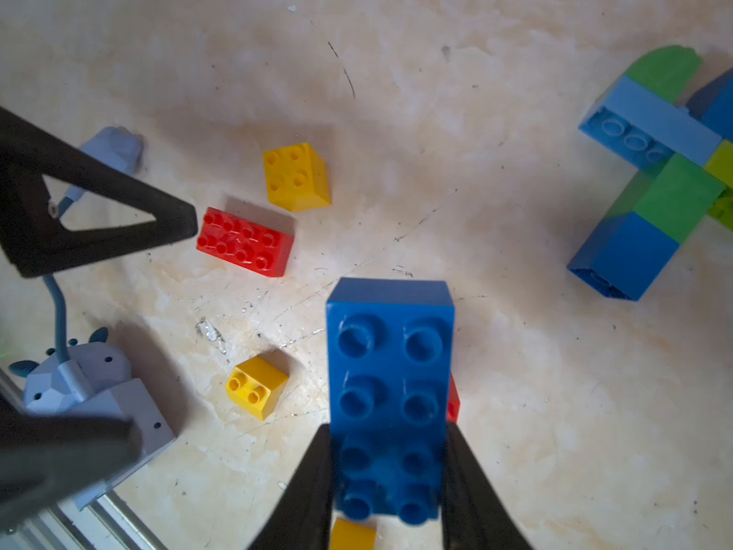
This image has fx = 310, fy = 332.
* **measured depth of pixel column 435, row 303:** 7.8cm
* **line length pixel column 441, row 151 to pixel column 435, row 303:** 17.4cm
* **pixel column 668, row 284 distance from viewpoint:** 19.5cm
* **pixel column 240, row 493 observed depth:** 24.9cm
* **pixel column 470, row 524 to pixel column 240, row 493 straight line:** 24.7cm
* **foreground pick, pixel column 578, row 422 vs pixel column 470, row 524:** pixel column 470, row 524
* **pixel column 419, row 264 depth from viewpoint:** 22.5cm
* **camera-to-pixel column 441, row 151 distance:** 22.2cm
